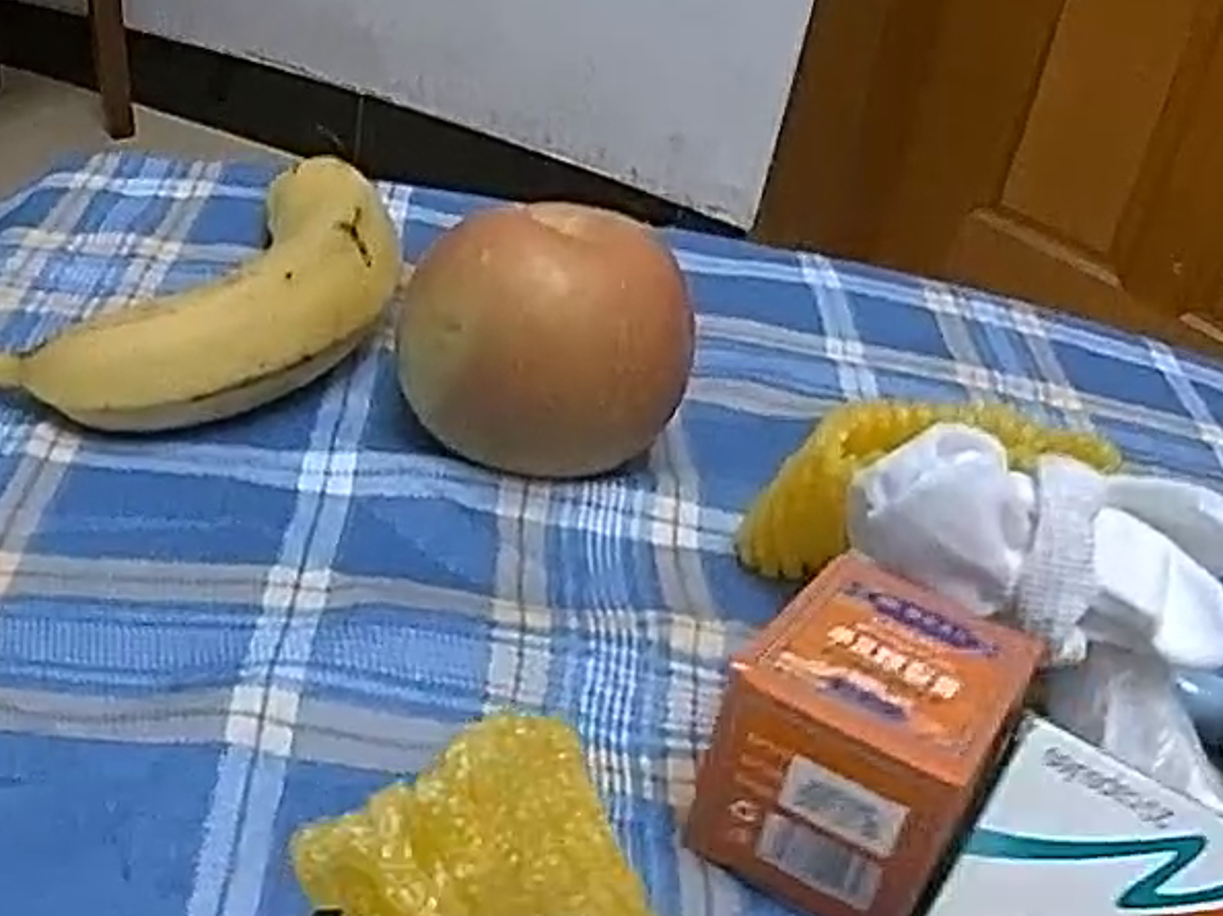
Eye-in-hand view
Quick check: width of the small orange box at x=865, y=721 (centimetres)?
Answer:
4.5 centimetres
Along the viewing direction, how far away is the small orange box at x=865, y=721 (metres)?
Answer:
0.198 metres
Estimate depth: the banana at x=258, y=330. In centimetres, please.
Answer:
28.9 centimetres
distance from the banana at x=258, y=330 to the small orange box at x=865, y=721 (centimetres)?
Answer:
16.9 centimetres
